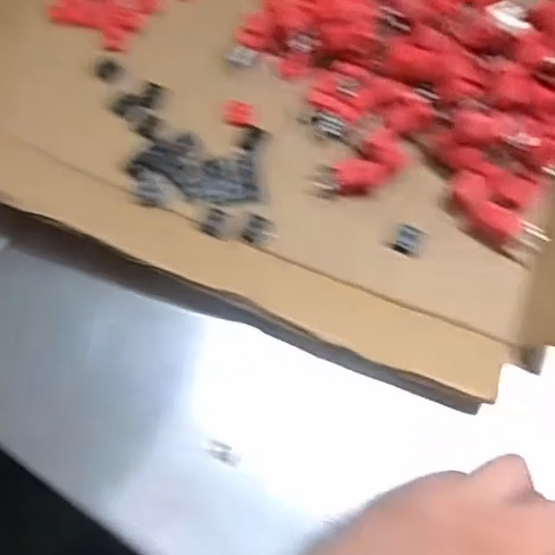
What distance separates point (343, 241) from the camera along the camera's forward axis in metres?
0.35

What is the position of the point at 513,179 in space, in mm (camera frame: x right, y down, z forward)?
(112, -48, 358)

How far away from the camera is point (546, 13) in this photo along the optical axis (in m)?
0.39

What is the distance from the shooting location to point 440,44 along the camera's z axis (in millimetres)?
374

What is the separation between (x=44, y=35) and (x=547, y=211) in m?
0.28

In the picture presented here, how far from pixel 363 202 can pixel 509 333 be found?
9.0 centimetres

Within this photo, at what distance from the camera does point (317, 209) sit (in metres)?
0.35

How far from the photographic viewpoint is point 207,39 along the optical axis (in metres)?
0.39

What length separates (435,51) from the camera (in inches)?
14.64

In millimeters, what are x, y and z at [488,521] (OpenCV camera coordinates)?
(67, 79, 238)

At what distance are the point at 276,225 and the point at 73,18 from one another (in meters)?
0.16

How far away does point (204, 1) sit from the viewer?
1.302ft

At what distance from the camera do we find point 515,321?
33.9 cm

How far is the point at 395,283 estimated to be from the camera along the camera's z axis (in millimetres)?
345

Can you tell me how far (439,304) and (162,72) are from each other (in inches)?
7.32

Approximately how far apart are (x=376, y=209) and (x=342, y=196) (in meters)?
0.02

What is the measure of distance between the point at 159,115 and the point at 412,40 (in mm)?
137

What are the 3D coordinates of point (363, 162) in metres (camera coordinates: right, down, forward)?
(0.042, -0.058, 0.360)
